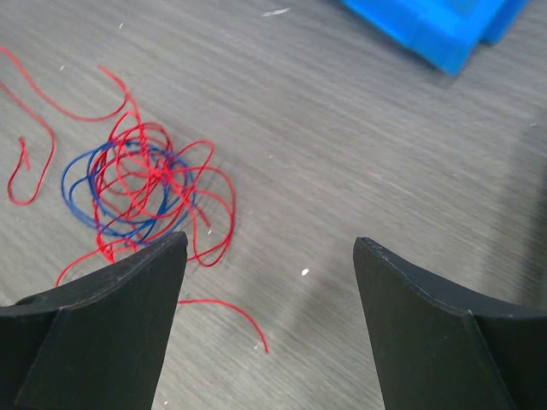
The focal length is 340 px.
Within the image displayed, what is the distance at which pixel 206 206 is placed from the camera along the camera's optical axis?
270 mm

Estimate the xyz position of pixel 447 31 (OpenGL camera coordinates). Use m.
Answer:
(0.113, 0.114, -0.217)

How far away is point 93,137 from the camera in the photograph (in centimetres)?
30.4

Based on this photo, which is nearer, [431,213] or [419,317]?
[419,317]

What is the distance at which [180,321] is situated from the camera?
24.8 cm

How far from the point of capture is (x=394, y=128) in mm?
264

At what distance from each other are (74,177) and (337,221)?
0.762 feet

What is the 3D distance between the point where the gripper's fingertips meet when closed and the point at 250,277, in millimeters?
107

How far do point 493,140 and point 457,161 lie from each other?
31 mm

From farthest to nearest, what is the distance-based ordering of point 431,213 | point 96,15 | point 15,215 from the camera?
point 96,15
point 15,215
point 431,213

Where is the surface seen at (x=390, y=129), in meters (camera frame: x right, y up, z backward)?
(0.091, 0.060, -0.264)

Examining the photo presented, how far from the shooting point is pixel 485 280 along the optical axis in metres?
0.225

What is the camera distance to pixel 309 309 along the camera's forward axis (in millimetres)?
237

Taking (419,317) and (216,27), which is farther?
(216,27)

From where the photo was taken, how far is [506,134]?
0.249 m

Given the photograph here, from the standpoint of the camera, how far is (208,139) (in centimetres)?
28.6

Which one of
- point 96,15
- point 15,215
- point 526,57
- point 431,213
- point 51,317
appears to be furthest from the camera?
point 96,15

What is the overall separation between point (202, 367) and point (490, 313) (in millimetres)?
218

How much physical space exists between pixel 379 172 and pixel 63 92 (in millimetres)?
306

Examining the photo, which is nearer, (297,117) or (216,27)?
(297,117)

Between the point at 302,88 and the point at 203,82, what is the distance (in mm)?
91

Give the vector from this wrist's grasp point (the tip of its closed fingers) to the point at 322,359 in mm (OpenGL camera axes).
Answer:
(35, -87, -78)

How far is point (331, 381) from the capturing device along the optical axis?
0.223 m

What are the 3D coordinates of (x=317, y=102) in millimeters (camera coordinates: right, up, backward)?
(36, 86, -280)

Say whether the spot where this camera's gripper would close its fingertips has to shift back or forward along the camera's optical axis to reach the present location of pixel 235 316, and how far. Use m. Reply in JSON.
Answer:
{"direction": "forward", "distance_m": 0.094}

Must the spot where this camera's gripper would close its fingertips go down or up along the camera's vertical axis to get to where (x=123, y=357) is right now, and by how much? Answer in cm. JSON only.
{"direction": "down", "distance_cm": 2.4}

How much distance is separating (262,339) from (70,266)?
17.0 cm
